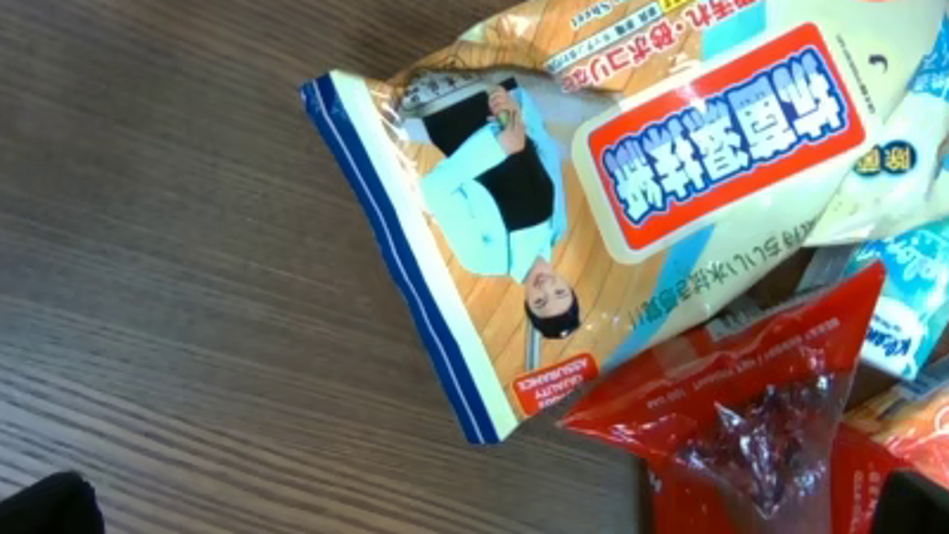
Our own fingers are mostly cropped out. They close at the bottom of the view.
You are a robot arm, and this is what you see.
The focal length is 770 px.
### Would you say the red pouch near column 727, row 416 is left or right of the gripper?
My answer: right.

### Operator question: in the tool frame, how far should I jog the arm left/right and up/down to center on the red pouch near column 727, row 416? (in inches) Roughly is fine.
It's 3 inches right and 3 inches down in the gripper's frame.

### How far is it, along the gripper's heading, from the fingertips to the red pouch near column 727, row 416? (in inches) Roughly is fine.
Roughly 5 inches ahead of the tips.

